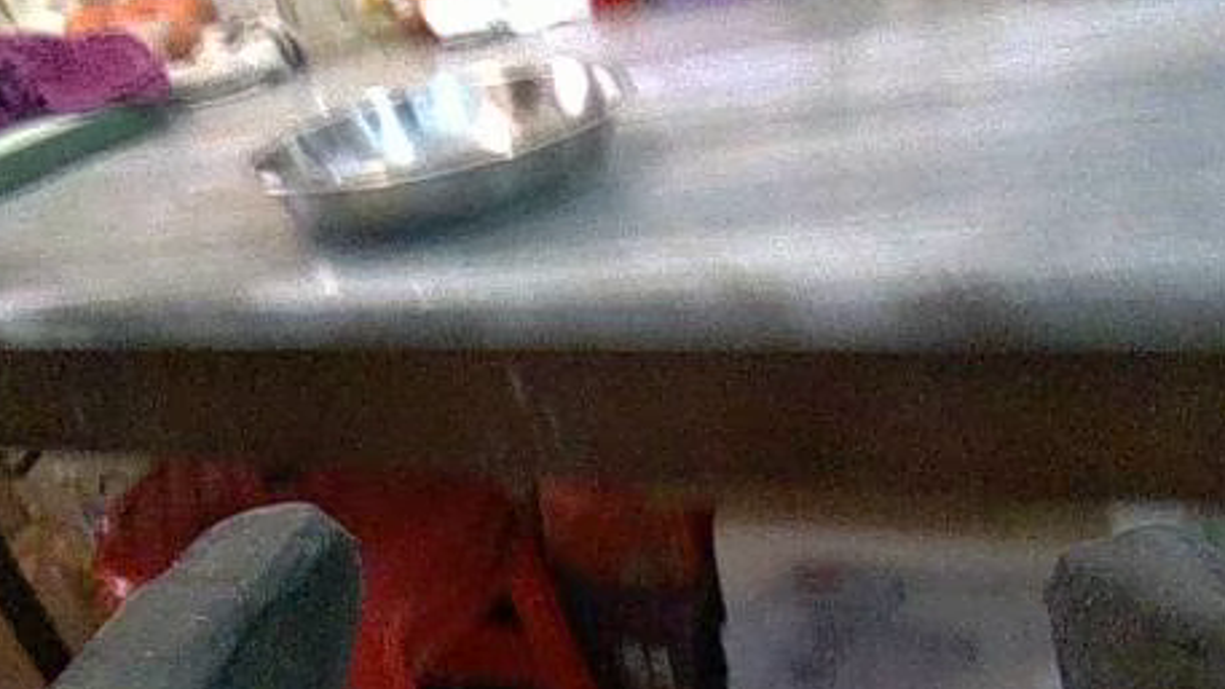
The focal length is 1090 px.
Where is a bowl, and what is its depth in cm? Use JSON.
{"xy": [443, 138], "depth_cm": 47.7}
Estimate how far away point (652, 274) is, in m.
0.334
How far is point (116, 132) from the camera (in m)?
0.717
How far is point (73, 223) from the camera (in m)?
0.543
